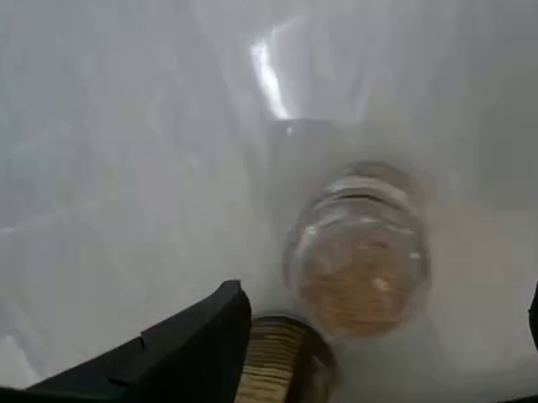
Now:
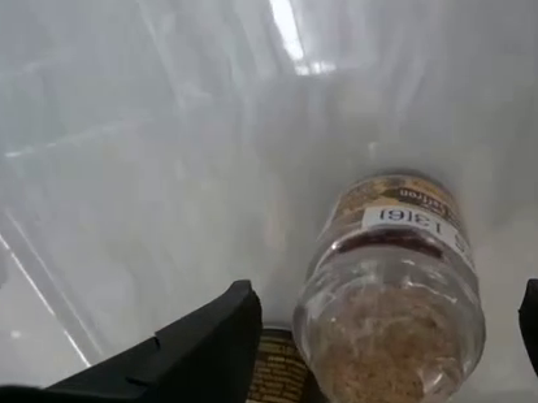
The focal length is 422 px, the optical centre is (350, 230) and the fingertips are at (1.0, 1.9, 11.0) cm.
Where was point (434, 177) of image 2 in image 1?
[402, 169]
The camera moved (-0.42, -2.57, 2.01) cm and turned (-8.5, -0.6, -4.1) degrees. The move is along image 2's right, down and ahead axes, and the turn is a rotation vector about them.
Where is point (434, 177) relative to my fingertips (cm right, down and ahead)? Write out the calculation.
Match in image 1: (402, 169)
Lens distortion: small
Without the rotation = (402, 169) rotated by (8.5, 0.6, 4.1) degrees = (415, 107)
Shift in y = 107 − 177 = -70 px
Pixels from centre = 107 − 230 = -123 px
Depth = (focal length × move down − pixels from centre × move ahead) ÷ shift = (422 × (-2.57) − (-123) × 2.01) ÷ (-70) = (-1084.54 − (-247.23)) ÷ (-70) = -837.31 ÷ (-70) = 12.0 cm
Right of the camera = (x − centre x) × depth ÷ focal length = (434 − 350) × 12.0 ÷ 422 = 2.4 cm
Down from the camera = (y − centre y) × depth ÷ focal length = (177 − 230) × 12.0 ÷ 422 = -1.5 cm
From the fingertips = (right, down, depth) − fingertips = (2.4, -1.5, 12.0) − (1.0, 1.9, 11.0) = (1.4, -3.4, 1.0) cm
Would the fingertips close on that exact spot? no
